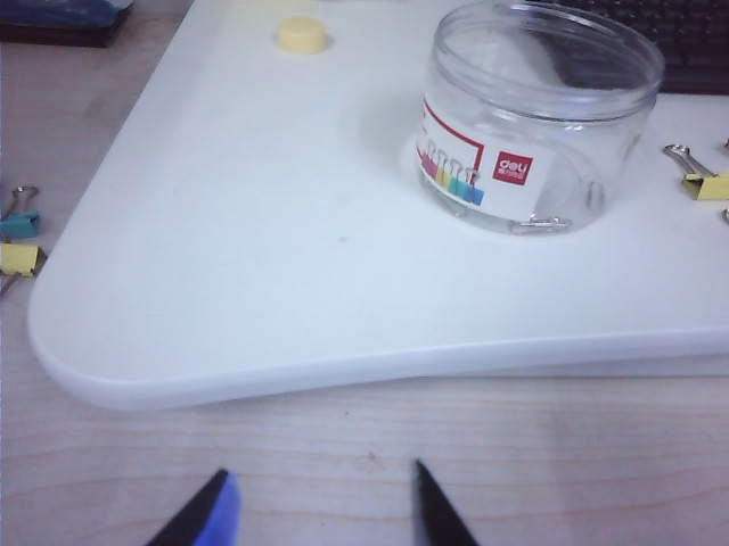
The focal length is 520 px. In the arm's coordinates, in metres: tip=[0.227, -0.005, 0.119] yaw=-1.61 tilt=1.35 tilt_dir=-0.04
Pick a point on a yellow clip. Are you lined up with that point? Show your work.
Yellow clip: at (18, 258)
Spot straight below the gripper: below the image
Offset right in the image ≈ -0.176 m
Offset up in the image ≈ 0.161 m
Image right, in the arm's axes = (cos(yaw), sin(yaw)) = (cos(-1.61), sin(-1.61)) = (-0.039, -0.999)
Image up, in the arm's axes = (-sin(yaw), cos(yaw)) = (0.999, -0.039)
Move = offset right × image right + offset up × image up = -0.176 × (-0.039, -0.999) + 0.161 × (0.999, -0.039) = (0.168, 0.170) m
New position = tip + move = (0.227, -0.005) + (0.168, 0.170) = (0.395, 0.165) m
Length of the move = √(0.168² + 0.170²) = 0.239 m
Lined up (within 0.02 m)? 0.239 ≥ 0.02, so no
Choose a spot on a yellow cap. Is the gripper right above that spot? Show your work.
Yellow cap: at (302, 34)
Spot straight below the gripper: below the image
Offset right in the image ≈ -0.044 m
Offset up in the image ≈ 0.323 m
Image right, in the arm's axes = (cos(yaw), sin(yaw)) = (cos(-1.61), sin(-1.61)) = (-0.039, -0.999)
Image up, in the arm's axes = (-sin(yaw), cos(yaw)) = (0.999, -0.039)
Move = offset right × image right + offset up × image up = -0.044 × (-0.039, -0.999) + 0.323 × (0.999, -0.039) = (0.324, 0.031) m
New position = tip + move = (0.227, -0.005) + (0.324, 0.031) = (0.551, 0.026) m
Length of the move = √(0.324² + 0.031²) = 0.325 m
Lined up (within 0.02 m)? 0.325 ≥ 0.02, so no
